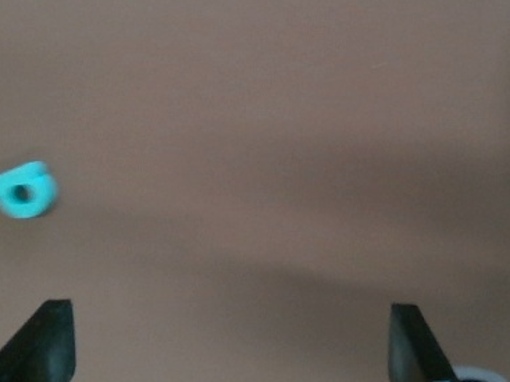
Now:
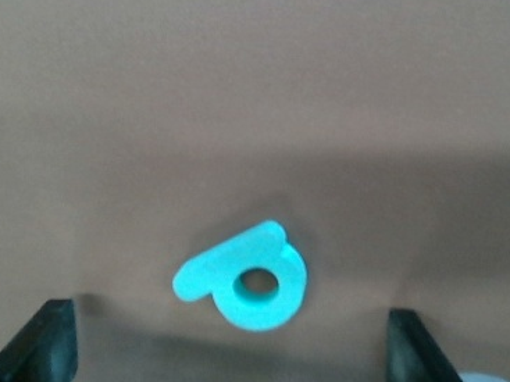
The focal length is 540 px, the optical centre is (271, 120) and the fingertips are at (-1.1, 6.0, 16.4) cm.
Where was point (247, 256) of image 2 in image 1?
[18, 179]
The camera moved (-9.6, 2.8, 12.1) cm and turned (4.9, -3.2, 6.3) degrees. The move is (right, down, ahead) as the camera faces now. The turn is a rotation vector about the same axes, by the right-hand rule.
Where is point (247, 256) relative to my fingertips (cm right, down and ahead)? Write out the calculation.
Same point in image 1: (18, 179)
Lens distortion: small
Corrected for the turn = (18, 179) rotated by (-4.9, 3.2, -6.3) degrees = (61, 250)
Shift in x = 61 - 247 = -186 px
Pixels from centre = 61 - 271 = -210 px
Depth = (focal length * move right - pixels from centre * move ahead) / shift = (540 * (-9.6) - (-210) * 12.1) / (-186) = (-5184 - (-2541)) / (-186) = -2643 / (-186) = 14.2 cm
Right of the camera = (x - centre x) * depth / focal length = (247 - 271) * 14.2 / 540 = -0.6 cm
Down from the camera = (y - centre y) * depth / focal length = (256 - 120) * 14.2 / 540 = 3.6 cm
From the fingertips = (right, down, depth) - fingertips = (-0.6, 3.6, 14.2) - (-1.1, 6.0, 16.4) = (0.5, -2.4, -2.2) cm
Between the fingers? no
